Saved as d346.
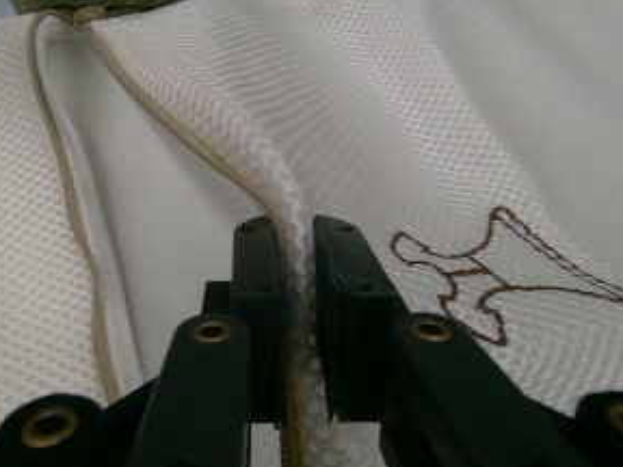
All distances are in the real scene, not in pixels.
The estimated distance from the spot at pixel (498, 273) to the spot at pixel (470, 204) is 0.034 metres.
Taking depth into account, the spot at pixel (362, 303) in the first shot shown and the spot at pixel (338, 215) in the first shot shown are 0.118 metres apart.
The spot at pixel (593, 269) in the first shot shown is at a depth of 0.216 metres.
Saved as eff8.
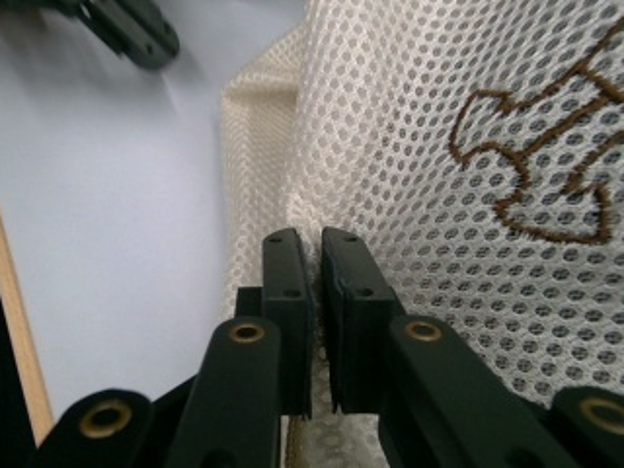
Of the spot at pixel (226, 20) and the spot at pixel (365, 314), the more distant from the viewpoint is the spot at pixel (226, 20).
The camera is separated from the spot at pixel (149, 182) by 0.194 metres.
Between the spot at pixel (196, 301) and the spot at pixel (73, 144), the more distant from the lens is the spot at pixel (73, 144).
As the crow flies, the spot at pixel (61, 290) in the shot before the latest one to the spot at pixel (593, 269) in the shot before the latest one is 0.214 metres.
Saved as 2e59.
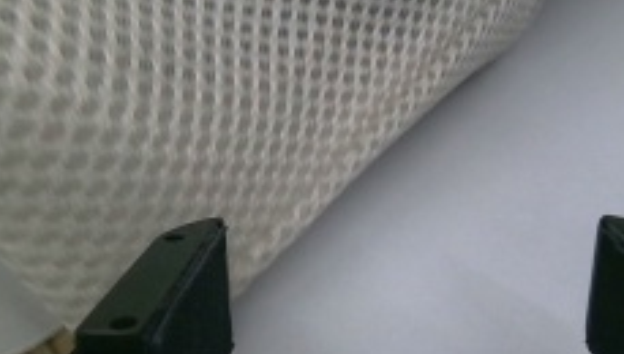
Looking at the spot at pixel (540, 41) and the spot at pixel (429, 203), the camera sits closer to the spot at pixel (429, 203).
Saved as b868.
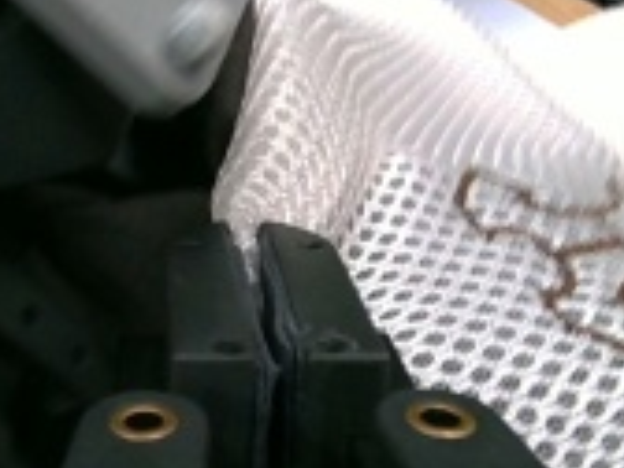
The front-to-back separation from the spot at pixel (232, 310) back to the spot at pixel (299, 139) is 0.051 metres.
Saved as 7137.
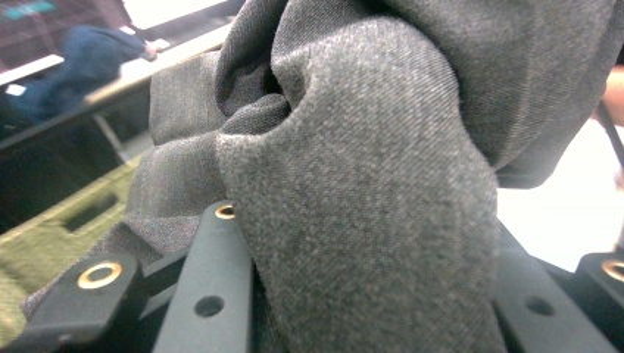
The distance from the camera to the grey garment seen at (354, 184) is 0.064 metres.
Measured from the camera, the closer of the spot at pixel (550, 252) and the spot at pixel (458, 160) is the spot at pixel (458, 160).
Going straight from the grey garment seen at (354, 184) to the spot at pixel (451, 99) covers 0.027 metres.
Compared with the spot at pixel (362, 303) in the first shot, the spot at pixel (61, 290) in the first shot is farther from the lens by 0.077 metres.
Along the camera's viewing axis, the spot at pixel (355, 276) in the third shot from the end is 0.153 metres out.
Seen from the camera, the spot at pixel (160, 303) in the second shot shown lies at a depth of 0.171 metres.
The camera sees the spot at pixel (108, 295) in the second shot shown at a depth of 0.171 metres.
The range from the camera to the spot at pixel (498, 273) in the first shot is 0.202 metres.
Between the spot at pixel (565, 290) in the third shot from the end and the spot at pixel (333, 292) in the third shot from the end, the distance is 0.067 metres.
